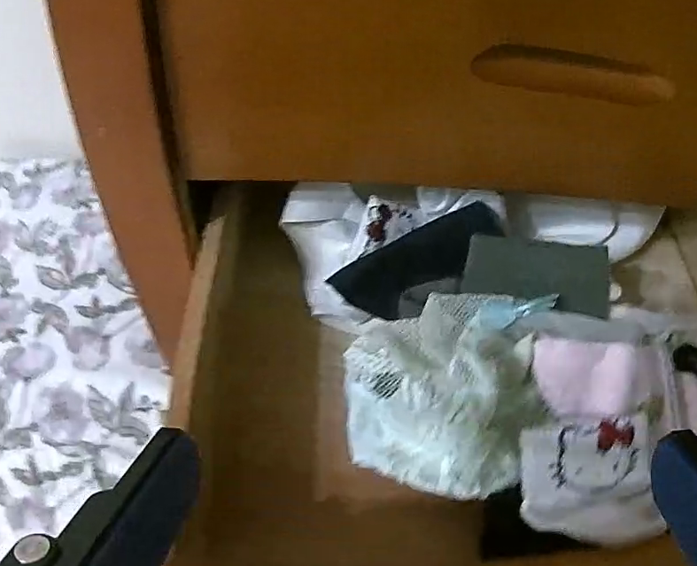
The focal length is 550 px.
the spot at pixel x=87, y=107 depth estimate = 22 centimetres
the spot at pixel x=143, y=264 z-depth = 30 centimetres
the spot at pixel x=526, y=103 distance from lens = 23 centimetres
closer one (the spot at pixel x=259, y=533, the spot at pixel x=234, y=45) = The spot at pixel x=234, y=45
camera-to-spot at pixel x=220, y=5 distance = 19 centimetres
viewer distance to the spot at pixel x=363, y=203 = 32 centimetres
